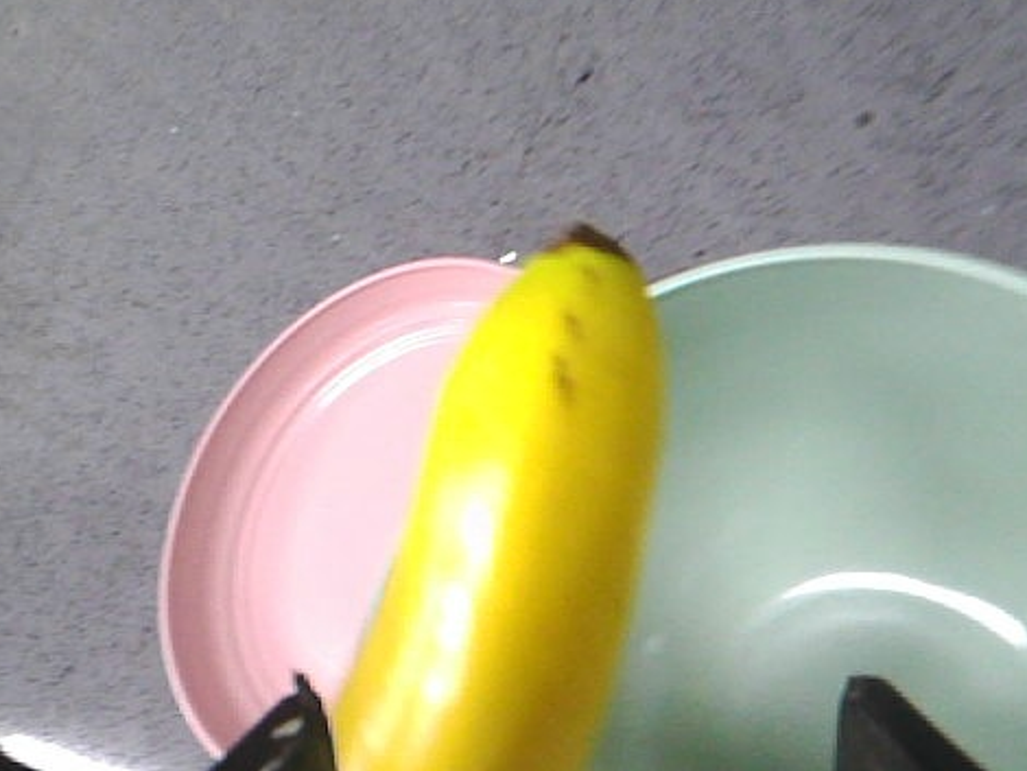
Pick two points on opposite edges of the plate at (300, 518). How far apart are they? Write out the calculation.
True span ≈ 18.8 cm
Opposite edges: (196, 738), (394, 266)
Apparent span = √((394 − 196)² + (738 − 266)²) = 512 px
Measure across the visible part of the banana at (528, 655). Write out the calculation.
True span ≈ 3.6 cm
Opposite edges: (379, 606), (611, 683)
Apparent span = √((611 − 379)² + (683 − 606)²) = 244 px
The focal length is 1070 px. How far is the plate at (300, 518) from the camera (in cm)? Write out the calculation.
Depth = focal length × true span / apparent span = 1070 × 18.8 / 512 = 39.3 cm
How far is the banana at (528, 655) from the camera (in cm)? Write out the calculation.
Depth = focal length × true span / apparent span = 1070 × 3.6 / 244 = 15.8 cm
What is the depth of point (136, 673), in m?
0.439
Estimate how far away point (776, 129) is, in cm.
38.4
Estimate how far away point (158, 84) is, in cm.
63.2
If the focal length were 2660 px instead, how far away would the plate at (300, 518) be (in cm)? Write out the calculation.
Depth = focal length × true span / apparent span = 2660 × 18.8 / 512 = 97.7 cm
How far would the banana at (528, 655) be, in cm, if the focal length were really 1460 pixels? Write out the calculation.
Depth = focal length × true span / apparent span = 1460 × 3.6 / 244 = 21.5 cm
